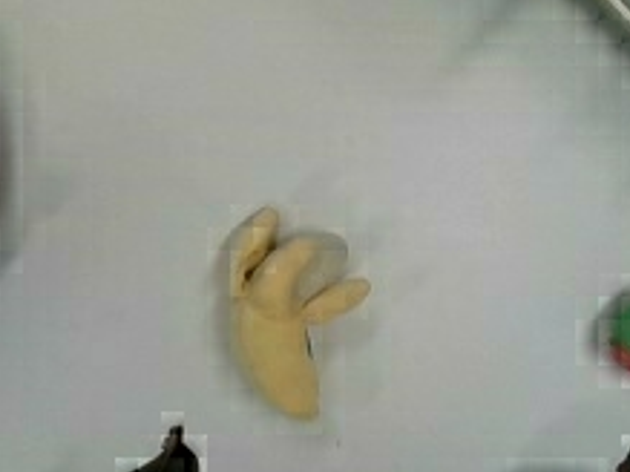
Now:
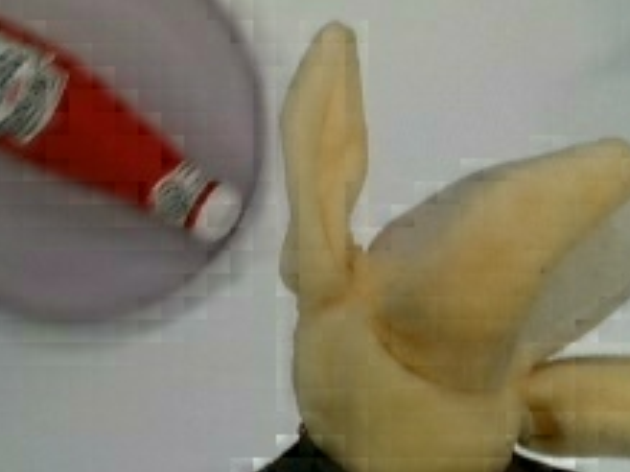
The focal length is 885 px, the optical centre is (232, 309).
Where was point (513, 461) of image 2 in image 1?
on the gripper
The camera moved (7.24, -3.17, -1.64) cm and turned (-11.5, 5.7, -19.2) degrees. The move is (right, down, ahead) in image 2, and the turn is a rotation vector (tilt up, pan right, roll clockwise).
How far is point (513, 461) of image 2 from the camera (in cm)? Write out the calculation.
In image 1: it moves with the camera, so can't triangulate
Estimated depth ≈ 15.4 cm
